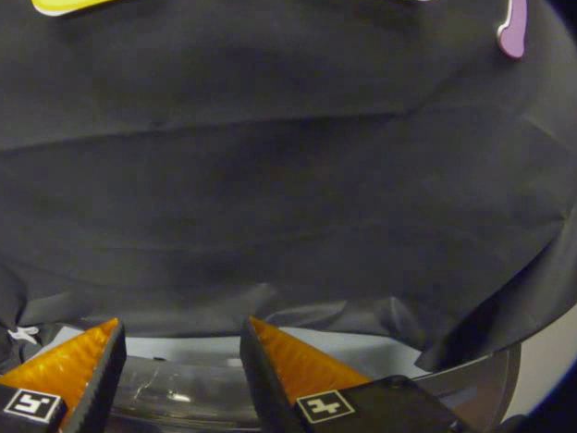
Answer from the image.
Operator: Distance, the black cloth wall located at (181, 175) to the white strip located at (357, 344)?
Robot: 987 mm
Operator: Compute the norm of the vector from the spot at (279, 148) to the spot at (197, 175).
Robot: 112 mm
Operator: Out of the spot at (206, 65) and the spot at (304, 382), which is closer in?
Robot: The spot at (304, 382)
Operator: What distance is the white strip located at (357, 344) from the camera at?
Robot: 1013 mm
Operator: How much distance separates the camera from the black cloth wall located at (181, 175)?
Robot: 359 mm
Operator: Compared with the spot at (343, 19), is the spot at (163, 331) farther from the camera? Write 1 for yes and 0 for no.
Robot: 1
